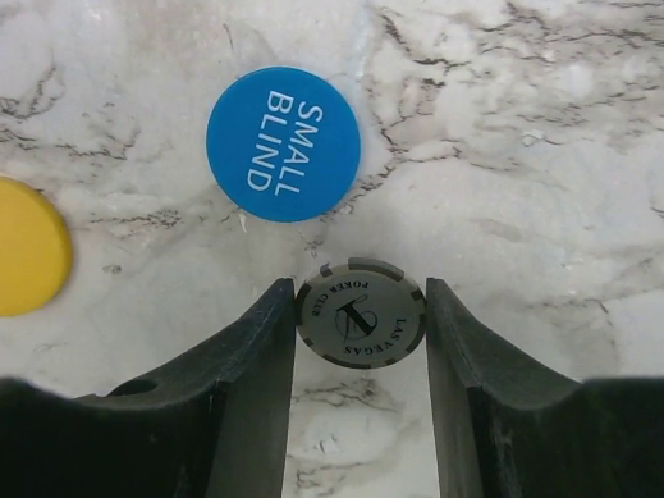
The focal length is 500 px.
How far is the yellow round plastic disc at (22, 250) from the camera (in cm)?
18.3
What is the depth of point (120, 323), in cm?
18.3
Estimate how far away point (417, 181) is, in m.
0.171
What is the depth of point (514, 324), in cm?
18.5
